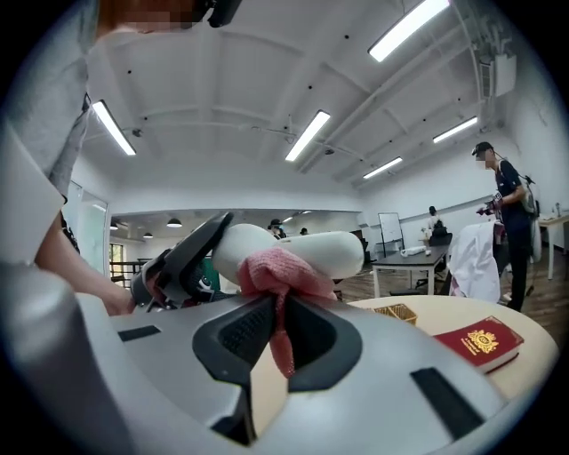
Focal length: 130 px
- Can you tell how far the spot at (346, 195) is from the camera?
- 480 centimeters
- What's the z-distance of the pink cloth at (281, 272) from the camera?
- 10 centimeters
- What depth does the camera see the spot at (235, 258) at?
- 11 centimeters
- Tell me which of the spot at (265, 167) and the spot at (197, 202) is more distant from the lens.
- the spot at (265, 167)
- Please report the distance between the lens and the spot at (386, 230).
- 352 centimeters
